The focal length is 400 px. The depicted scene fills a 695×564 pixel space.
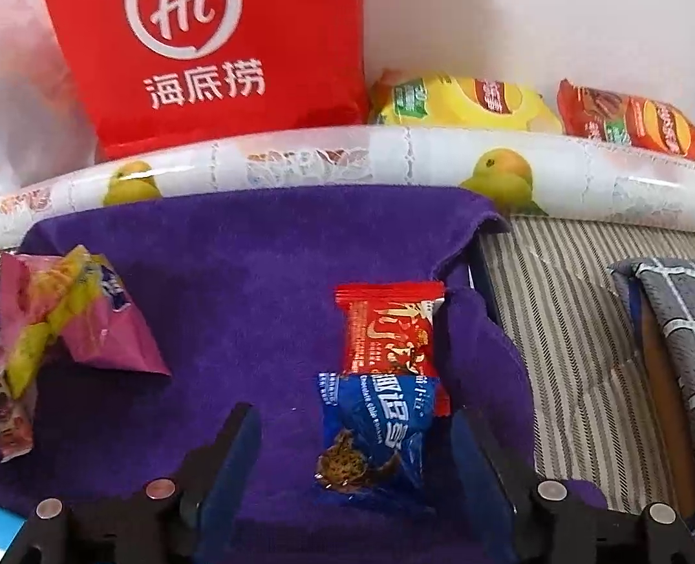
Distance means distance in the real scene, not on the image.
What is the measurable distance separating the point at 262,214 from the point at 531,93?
0.854ft

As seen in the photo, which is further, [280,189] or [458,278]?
[280,189]

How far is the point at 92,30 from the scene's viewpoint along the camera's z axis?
0.658 feet

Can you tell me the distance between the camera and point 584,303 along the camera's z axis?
0.220 metres

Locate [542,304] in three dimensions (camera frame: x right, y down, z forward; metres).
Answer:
(0.118, 0.012, 0.221)

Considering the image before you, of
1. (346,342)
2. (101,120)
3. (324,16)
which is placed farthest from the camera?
(101,120)

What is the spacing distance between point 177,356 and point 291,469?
0.299ft

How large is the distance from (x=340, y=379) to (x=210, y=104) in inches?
8.63

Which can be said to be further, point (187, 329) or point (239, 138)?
point (239, 138)

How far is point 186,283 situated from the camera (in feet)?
0.779

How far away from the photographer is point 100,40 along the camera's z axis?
0.683ft

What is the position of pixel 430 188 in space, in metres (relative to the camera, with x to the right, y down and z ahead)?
(0.050, -0.057, 0.234)

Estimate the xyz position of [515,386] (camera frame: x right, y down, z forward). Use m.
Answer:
(0.070, 0.042, 0.150)

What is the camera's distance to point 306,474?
15.9 cm

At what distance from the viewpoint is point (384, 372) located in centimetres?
16.8

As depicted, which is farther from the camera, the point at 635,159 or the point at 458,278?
the point at 635,159

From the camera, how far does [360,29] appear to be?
8.77 inches

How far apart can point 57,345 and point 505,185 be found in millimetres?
273

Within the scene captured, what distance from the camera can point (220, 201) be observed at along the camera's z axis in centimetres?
24.3

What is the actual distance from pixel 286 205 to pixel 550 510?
0.707 feet

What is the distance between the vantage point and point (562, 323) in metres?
0.212

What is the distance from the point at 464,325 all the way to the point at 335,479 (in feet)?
0.299

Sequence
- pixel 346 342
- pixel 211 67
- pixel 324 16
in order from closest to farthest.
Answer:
pixel 346 342, pixel 324 16, pixel 211 67
